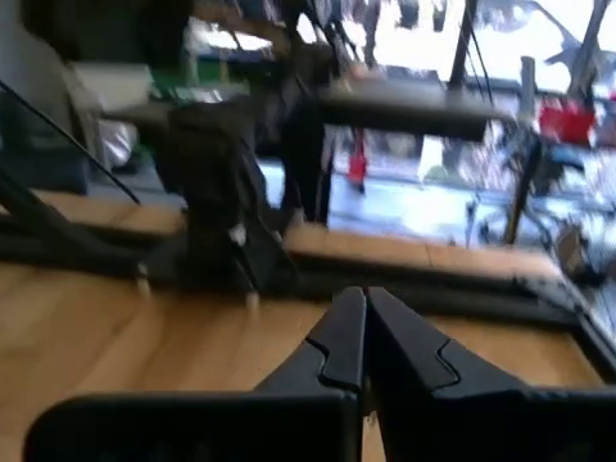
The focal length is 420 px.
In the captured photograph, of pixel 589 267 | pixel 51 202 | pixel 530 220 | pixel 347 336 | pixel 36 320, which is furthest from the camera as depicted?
pixel 530 220

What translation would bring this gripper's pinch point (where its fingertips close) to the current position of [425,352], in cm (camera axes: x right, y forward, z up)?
(0.3, -3.9, -0.2)

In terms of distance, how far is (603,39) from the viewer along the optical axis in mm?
2550

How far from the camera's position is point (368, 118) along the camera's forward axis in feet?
2.50

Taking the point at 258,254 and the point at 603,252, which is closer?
the point at 258,254

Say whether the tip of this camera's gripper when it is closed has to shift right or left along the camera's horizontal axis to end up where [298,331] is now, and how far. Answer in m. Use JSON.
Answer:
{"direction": "left", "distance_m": 0.024}

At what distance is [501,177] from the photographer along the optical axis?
281.3 centimetres

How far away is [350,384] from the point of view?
2.35 inches

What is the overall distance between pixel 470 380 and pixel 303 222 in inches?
19.66

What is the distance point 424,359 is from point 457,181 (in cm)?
340.0

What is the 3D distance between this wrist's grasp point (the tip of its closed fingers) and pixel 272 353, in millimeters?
245

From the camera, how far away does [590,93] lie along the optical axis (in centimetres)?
251.2

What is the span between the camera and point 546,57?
2.66 m

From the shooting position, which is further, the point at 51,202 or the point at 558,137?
the point at 558,137

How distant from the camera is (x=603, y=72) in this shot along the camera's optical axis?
2.60m

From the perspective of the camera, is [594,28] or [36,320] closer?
[36,320]

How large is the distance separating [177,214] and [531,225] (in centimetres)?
232.9

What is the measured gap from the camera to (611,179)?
2.79 m

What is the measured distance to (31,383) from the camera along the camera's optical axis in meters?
0.29

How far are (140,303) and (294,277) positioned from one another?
14.2 cm

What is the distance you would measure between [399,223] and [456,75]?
156.5 centimetres

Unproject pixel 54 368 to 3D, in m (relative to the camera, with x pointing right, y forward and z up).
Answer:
(-0.181, 0.306, -0.099)

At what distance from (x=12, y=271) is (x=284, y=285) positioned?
0.26 meters

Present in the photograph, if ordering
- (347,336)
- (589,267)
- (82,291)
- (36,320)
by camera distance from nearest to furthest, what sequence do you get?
1. (347,336)
2. (36,320)
3. (82,291)
4. (589,267)

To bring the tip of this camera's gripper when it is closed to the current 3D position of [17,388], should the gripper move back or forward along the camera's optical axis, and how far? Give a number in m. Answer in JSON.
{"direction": "forward", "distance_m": 0.181}

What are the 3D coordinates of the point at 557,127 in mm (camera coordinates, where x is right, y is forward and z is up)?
(1189, 1916, 492)

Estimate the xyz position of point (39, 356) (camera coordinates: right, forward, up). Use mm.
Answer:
(-198, 317, -92)
